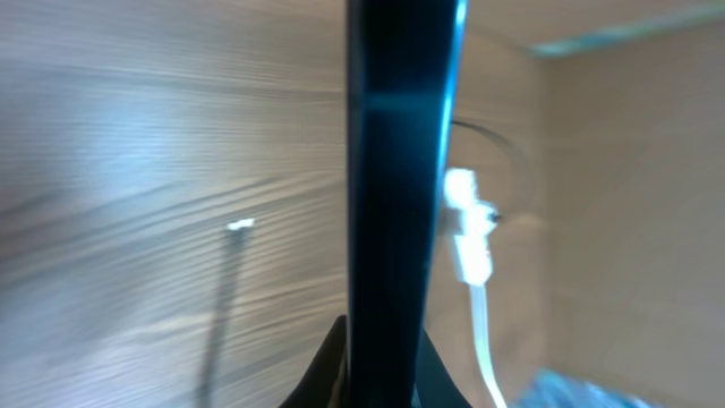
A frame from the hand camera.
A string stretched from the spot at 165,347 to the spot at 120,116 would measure 201 millimetres.
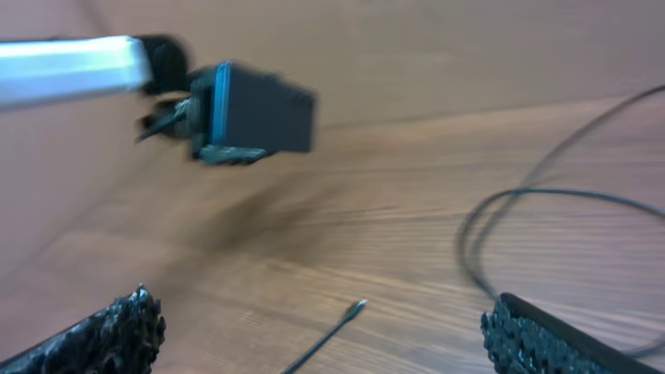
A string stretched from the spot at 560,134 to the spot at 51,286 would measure 937 millimetres.
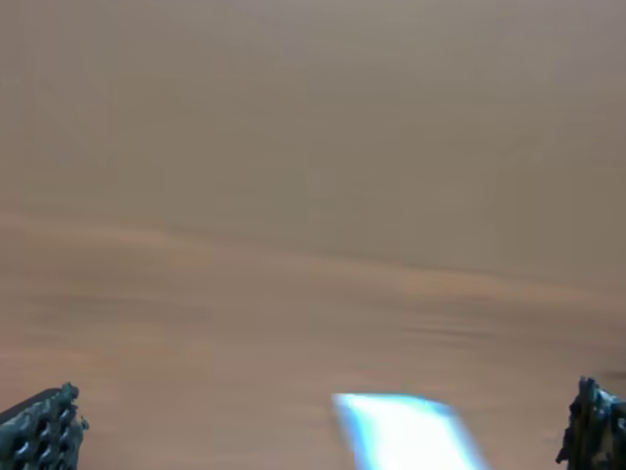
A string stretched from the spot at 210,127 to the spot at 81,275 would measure 223 millimetres.
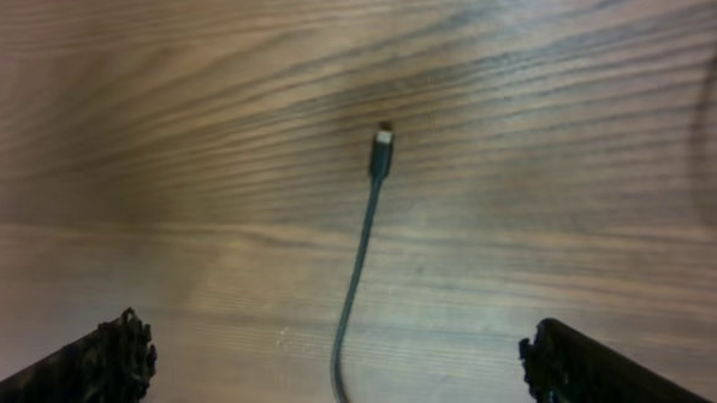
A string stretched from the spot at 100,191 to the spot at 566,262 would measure 320 millimetres.
